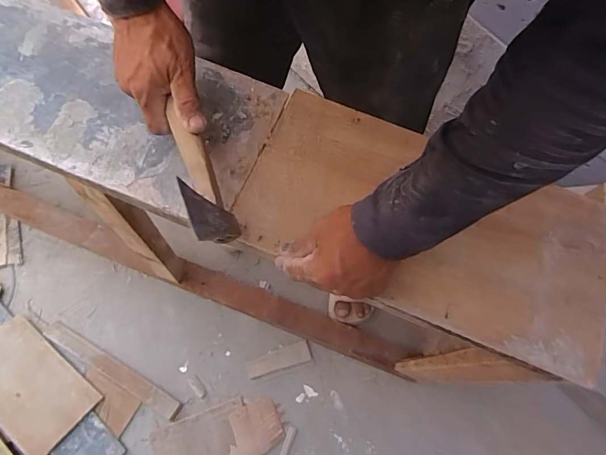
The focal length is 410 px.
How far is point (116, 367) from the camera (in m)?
0.93
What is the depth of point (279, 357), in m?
0.99
